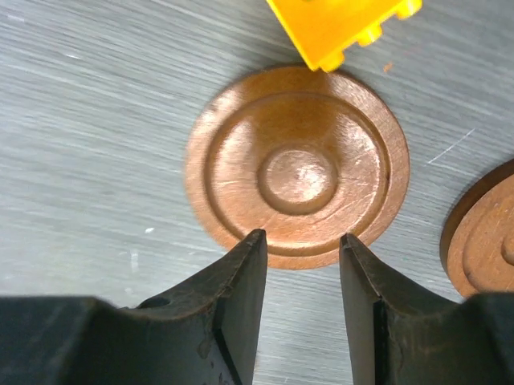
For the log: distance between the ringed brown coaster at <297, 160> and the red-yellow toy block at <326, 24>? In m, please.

around 0.068 m

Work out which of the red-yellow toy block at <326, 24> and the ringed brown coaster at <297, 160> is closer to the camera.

the red-yellow toy block

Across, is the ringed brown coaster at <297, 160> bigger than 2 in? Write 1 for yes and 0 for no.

1

